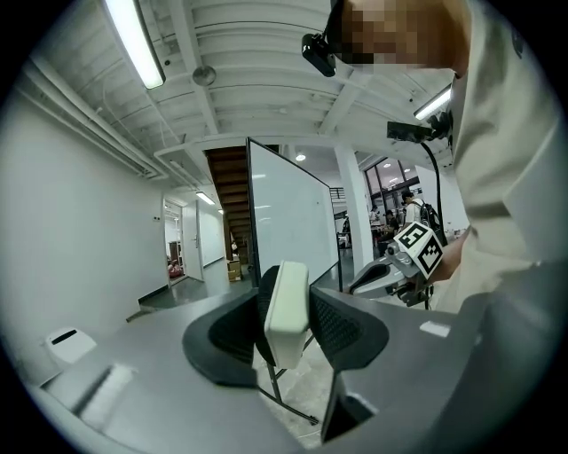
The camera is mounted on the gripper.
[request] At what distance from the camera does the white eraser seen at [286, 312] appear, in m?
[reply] 0.071 meters.
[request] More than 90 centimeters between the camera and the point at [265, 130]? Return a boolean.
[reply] True
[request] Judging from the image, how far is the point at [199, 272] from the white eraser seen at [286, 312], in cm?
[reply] Close to 370.8 centimeters.
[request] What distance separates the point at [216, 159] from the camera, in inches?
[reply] Maybe 85.9 inches.
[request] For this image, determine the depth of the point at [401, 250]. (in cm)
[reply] About 21.6 centimeters.
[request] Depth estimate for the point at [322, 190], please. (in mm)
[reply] The point at [322, 190] sits about 1331 millimeters away.
